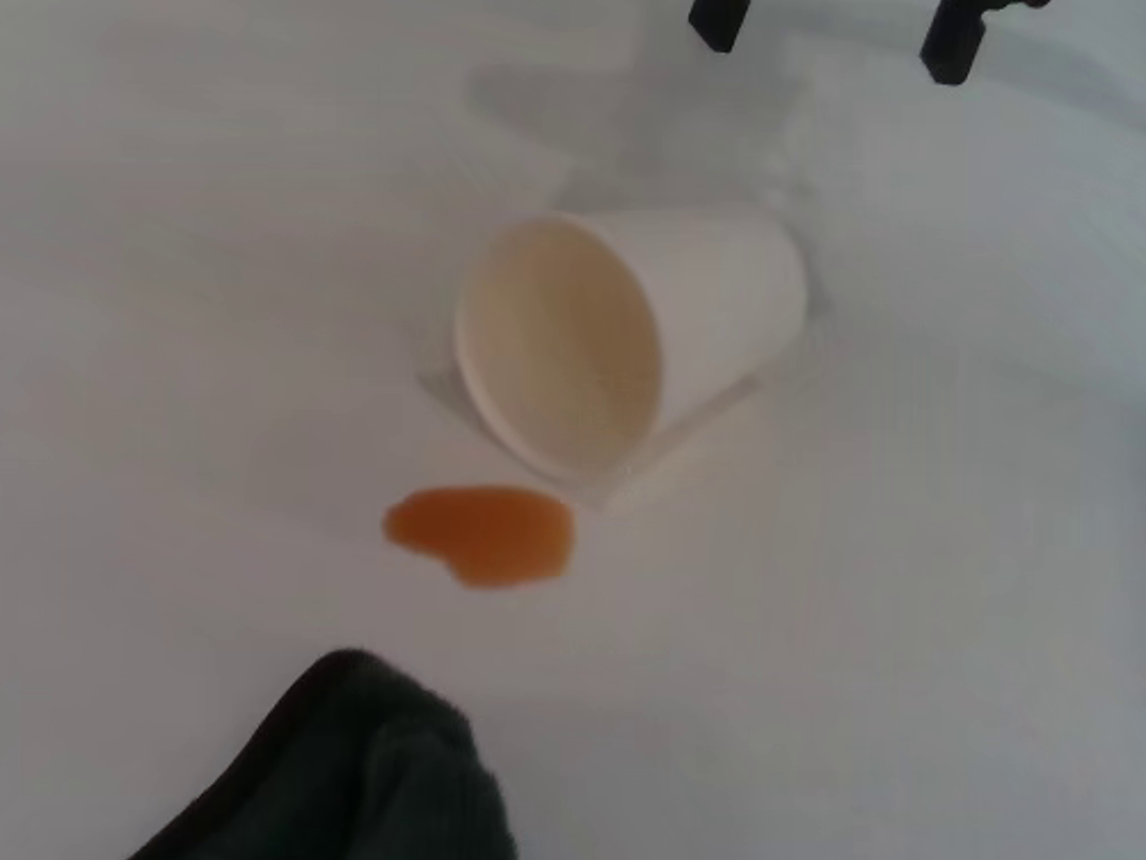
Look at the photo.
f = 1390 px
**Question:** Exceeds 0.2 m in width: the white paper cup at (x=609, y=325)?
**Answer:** No

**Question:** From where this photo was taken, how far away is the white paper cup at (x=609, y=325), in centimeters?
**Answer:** 38.1 cm

